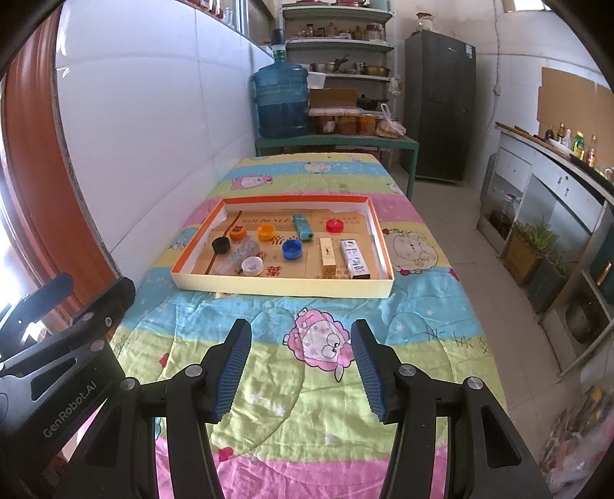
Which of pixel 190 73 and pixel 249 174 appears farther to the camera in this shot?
pixel 249 174

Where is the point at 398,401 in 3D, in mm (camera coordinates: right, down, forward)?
(32, 46, 64)

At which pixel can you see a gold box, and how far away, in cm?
(328, 256), 32.4 cm

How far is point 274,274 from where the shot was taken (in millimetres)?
330

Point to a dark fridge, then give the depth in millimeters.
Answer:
(439, 103), 1429 millimeters

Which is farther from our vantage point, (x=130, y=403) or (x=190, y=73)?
(x=190, y=73)

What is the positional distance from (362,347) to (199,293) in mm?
272

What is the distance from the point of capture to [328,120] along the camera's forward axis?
3.318 feet

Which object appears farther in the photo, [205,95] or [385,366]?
[205,95]

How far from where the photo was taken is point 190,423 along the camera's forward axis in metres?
0.050

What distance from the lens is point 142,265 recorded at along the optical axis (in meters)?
0.345

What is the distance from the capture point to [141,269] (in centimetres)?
34.0

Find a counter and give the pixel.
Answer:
(556,180)

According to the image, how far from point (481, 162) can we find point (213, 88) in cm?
225.3

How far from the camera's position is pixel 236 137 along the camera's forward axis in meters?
0.777

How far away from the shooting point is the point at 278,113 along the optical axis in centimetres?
98.3

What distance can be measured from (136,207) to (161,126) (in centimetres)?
18.0

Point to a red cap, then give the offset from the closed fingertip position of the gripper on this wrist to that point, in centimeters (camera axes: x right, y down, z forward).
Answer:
[334, 225], offset (5.1, -9.9, 26.3)

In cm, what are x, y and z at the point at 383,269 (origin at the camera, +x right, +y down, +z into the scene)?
(11.1, 1.0, 31.6)

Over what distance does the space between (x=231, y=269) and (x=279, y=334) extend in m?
0.119

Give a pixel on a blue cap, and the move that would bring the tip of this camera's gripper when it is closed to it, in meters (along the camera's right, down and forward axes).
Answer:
(292, 250), offset (-0.017, -0.055, 0.227)

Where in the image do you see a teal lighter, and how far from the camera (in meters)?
(302, 226), 0.385 meters

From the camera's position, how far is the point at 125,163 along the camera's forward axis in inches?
11.00
